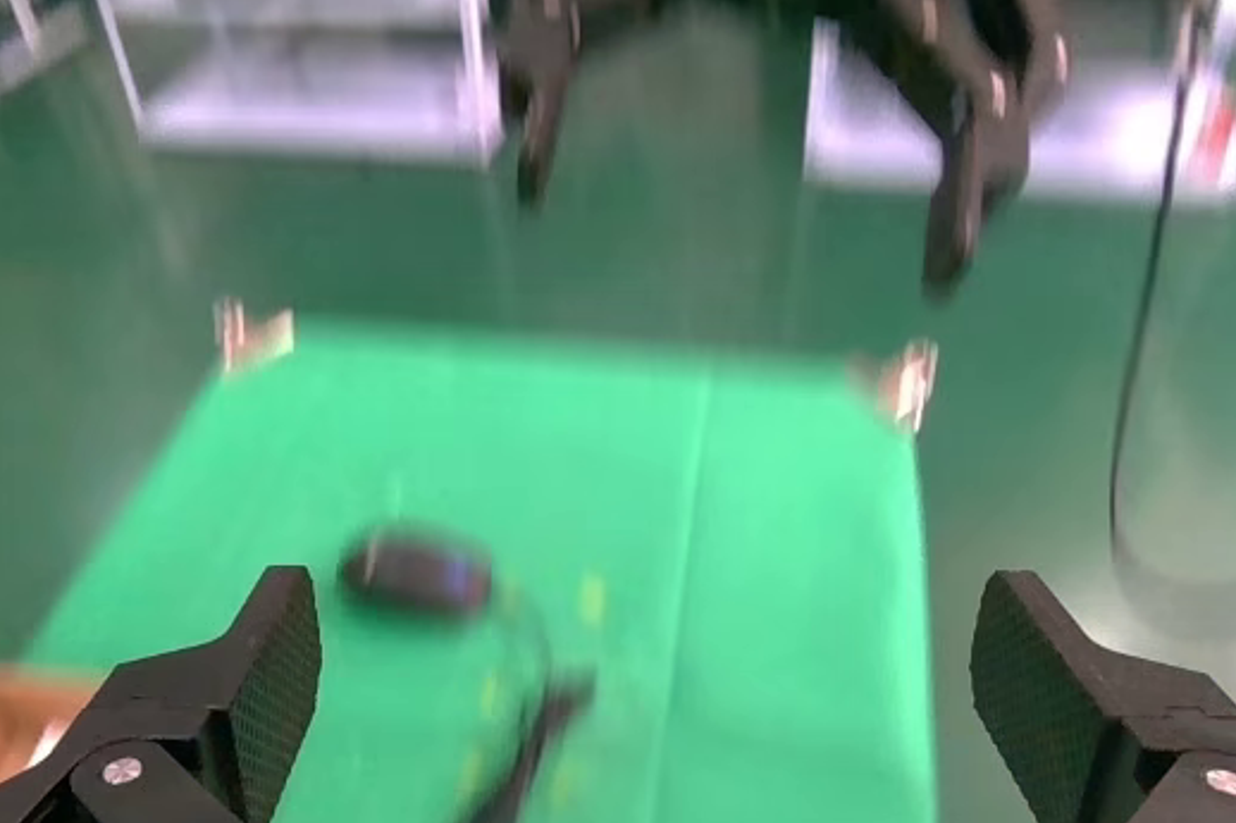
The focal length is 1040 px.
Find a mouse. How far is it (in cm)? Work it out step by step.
Location: (406, 571)
Opposite edges: (344, 558), (491, 588)
Apparent size = √((491 - 344)² + (588 - 558)²) = 150 px
True size ≈ 10.0 cm
Depth = focal length × true size / apparent size = 1040 × 10.0 / 150 = 69.3 cm
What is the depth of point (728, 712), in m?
0.622
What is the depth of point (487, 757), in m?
0.602
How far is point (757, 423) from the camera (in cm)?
79.5
